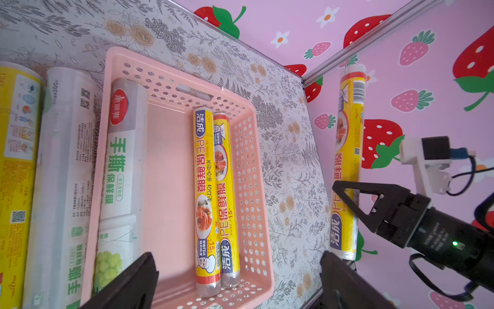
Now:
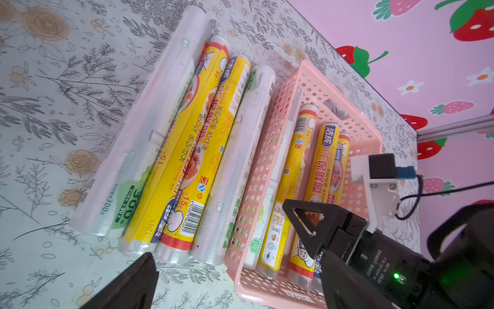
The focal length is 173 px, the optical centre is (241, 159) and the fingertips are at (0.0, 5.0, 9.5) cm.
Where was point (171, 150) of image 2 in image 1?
out of view
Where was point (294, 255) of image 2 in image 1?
[196, 266]
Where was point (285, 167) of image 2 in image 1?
[145, 188]
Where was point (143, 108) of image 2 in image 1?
out of view
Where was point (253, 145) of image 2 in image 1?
[76, 187]
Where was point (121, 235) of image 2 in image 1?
out of view
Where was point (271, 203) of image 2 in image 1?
[133, 241]
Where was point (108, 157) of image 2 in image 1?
out of view
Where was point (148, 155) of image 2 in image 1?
out of view
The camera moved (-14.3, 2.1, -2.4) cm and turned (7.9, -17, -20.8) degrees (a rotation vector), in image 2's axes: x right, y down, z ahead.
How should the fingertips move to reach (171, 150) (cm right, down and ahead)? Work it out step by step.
In image 1: out of view, so can't triangulate
Depth by eye ≈ 21.4 cm
Right of the camera = (x − centre x) × depth / focal length = (171 − 241) × 21.4 / 173 = -8.7 cm
Down from the camera = (y − centre y) × depth / focal length = (150 − 159) × 21.4 / 173 = -1.1 cm
From the fingertips = (right, down, depth) − fingertips = (-8.7, -1.1, 21.4) − (0.0, 5.0, 9.5) = (-8.7, -6.1, 11.9) cm
Would the fingertips close on that exact spot? no
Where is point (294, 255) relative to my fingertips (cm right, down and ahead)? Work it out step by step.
In image 1: (196, 266)
Lens distortion: small
Without the rotation = (196, 266) rotated by (-7.9, 17, 20.8) degrees = (206, 278)
Disparity in x = 206 − 294 = -88 px
Pixels from centre = 206 − 241 = -35 px
Depth = (focal length × move right − pixels from centre × move ahead) / disparity = (173 × (-14.3) − (-35) × (-2.4)) / (-88) = (-2473.9 − 84) / (-88) = -2557.9 / (-88) = 29.1 cm
Right of the camera ≈ 9.0 cm
Down from the camera ≈ 15.1 cm
From the fingertips = (right, down, depth) − fingertips = (9.0, 15.1, 29.1) − (0.0, 5.0, 9.5) = (9.0, 10.1, 19.6) cm
Would the fingertips close on that exact spot? no
